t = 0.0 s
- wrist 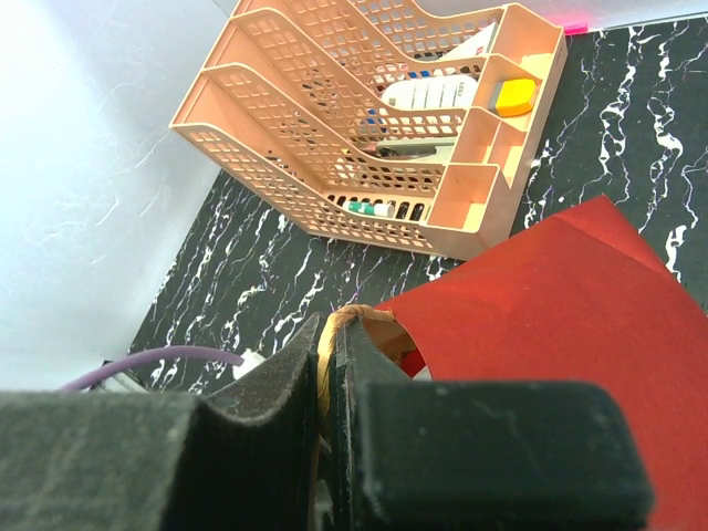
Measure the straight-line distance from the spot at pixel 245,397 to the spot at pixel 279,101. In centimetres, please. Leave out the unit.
49.9
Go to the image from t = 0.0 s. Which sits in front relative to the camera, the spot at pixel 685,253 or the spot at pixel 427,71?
spot at pixel 685,253
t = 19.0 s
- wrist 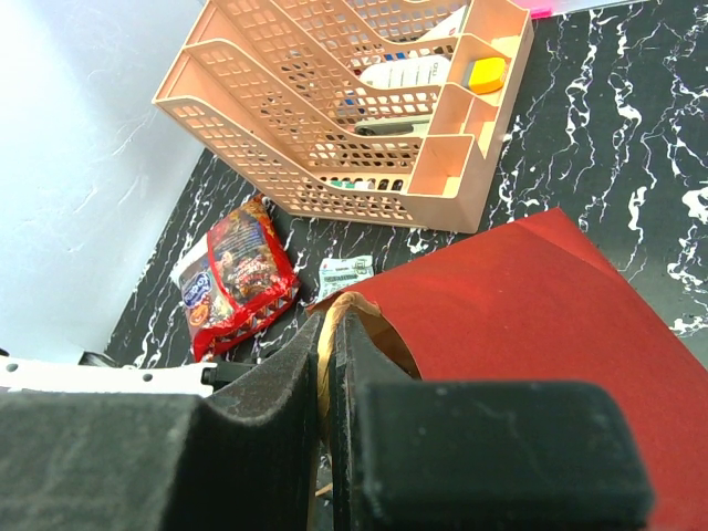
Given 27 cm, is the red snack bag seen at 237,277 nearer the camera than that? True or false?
False
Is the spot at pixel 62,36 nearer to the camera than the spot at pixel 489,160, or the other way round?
spot at pixel 489,160
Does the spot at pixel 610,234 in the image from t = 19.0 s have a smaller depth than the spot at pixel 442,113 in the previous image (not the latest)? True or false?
True
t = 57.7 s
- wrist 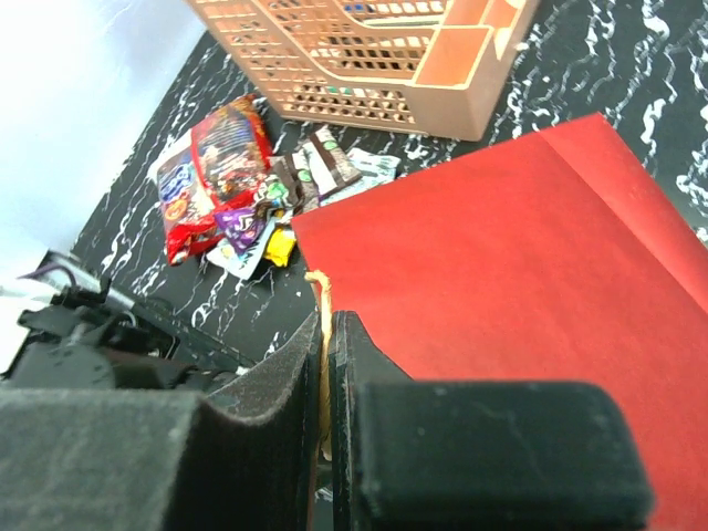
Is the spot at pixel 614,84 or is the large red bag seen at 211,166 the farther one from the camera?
large red bag seen at 211,166
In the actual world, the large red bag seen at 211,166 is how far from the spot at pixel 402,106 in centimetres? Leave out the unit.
27.2
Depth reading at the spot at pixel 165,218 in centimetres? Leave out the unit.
60.7
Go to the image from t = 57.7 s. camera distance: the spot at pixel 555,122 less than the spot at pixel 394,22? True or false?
True
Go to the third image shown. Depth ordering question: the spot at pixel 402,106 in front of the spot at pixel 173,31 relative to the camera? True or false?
True
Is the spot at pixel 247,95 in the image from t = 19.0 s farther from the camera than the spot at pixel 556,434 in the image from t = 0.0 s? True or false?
True
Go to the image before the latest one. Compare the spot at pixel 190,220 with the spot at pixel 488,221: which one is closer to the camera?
spot at pixel 488,221
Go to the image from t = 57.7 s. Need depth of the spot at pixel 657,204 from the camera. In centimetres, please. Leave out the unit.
40.0
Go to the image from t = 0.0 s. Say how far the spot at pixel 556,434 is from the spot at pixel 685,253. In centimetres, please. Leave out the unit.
49.3
